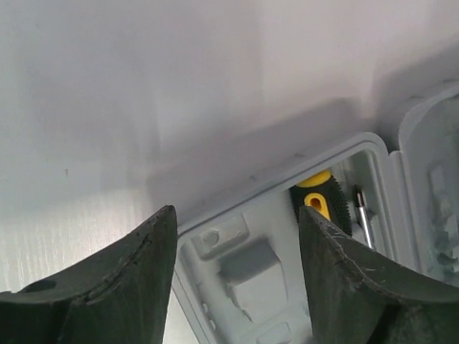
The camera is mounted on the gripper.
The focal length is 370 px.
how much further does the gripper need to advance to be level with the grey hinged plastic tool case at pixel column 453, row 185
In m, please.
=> 0.060 metres
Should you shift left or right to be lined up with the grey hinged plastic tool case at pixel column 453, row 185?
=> right
